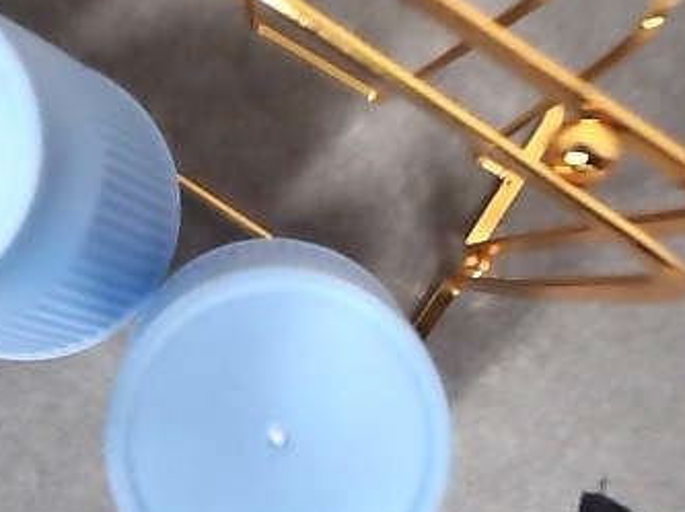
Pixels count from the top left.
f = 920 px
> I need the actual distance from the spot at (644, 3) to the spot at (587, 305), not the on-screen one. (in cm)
9.5 centimetres.
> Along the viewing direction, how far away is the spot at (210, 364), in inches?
5.8 inches.
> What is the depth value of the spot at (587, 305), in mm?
299 millimetres.
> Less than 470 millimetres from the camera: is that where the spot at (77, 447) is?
Yes.
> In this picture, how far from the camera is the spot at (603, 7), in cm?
30.0 centimetres.
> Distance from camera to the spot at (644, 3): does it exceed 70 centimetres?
No.
